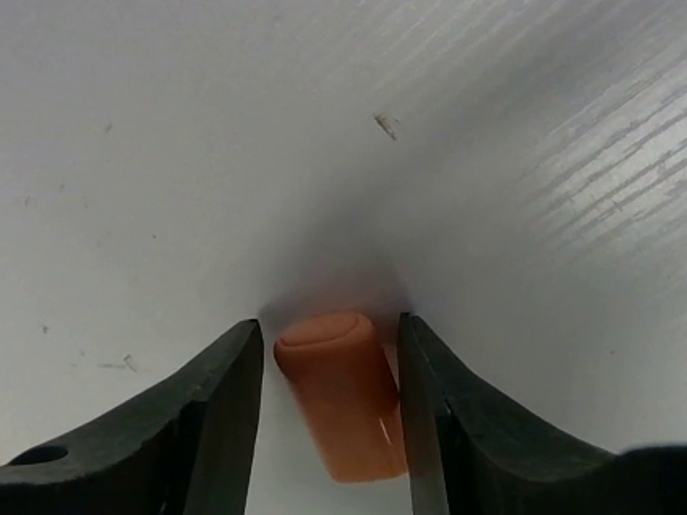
Estimate the distance from the camera to pixel <279, 229>. No need to be exact. Answer in a sentence. The camera is 15 centimetres from pixel <279, 229>.
Which one is less deep in the scene, pixel <122, 321> or pixel <271, 156>? Answer in a sentence. Pixel <271, 156> is nearer the lens.
Pixel <496, 23> and pixel <350, 266>: how much farther off is the second one? No need to be exact. Tell me briefly. About 3 centimetres.
From the camera, how far is pixel <464, 76>? No need to be exact. Tell me briefly. Close to 13 centimetres.
How far off is pixel <551, 180> from whoever took this picture? No need to be exact. Tell me briefly. Estimated at 13 centimetres.
how far apart pixel <279, 229> and pixel <122, 321>
No need to be exact. Answer in a sentence. It's about 5 centimetres.
I want to know how far pixel <271, 156> is from pixel <496, 23>. No need to be exact. Answer in a sentence. I'd say 5 centimetres.
